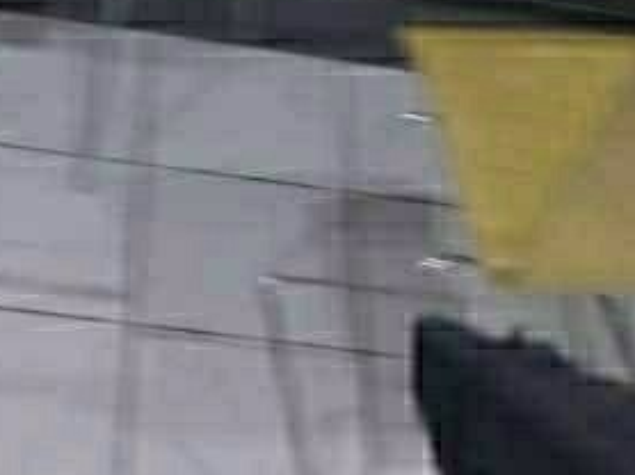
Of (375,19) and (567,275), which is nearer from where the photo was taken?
(567,275)

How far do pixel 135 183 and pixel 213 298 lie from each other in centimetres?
20.6

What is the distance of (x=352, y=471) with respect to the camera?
1690mm

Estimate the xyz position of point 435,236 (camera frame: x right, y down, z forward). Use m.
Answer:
(0.150, -0.001, 1.983)

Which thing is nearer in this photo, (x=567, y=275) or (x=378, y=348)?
(x=567, y=275)

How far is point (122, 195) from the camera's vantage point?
6.257ft

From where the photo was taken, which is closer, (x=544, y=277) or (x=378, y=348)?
(x=544, y=277)

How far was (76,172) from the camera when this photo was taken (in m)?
1.914

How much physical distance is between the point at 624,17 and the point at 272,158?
2.301 feet

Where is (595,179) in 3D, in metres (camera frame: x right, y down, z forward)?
(0.214, -0.045, 1.204)

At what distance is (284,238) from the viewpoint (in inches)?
75.55

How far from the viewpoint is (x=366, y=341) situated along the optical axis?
1.828 metres

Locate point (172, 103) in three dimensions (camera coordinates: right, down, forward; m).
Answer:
(-0.195, -0.180, 2.054)

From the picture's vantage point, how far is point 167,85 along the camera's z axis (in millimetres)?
2078

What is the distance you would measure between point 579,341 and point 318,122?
1.523 ft

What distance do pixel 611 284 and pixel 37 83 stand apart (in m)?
0.954

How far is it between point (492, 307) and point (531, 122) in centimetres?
46.8

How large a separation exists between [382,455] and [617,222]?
55.0 cm

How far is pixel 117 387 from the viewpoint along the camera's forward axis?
1695mm

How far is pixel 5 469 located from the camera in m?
1.580

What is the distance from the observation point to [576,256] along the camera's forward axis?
1300 mm
